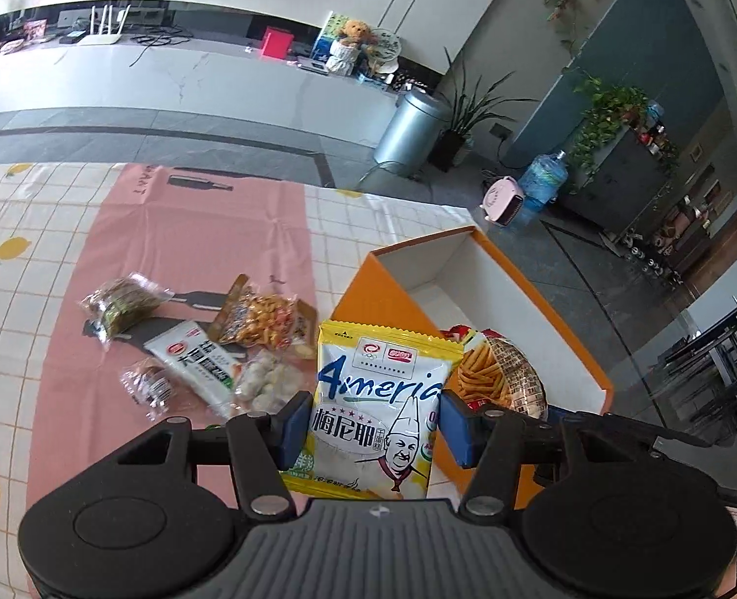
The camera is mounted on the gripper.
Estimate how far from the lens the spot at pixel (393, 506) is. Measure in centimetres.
approx. 5.9 centimetres
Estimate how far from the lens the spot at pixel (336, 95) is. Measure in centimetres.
approx. 152.8 centimetres
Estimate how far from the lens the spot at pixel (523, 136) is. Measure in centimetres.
approx. 224.3 centimetres
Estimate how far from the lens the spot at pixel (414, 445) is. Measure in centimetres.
approx. 12.8 centimetres
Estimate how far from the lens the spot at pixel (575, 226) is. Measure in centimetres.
approx. 270.6 centimetres
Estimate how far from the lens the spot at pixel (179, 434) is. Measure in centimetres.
approx. 8.2 centimetres
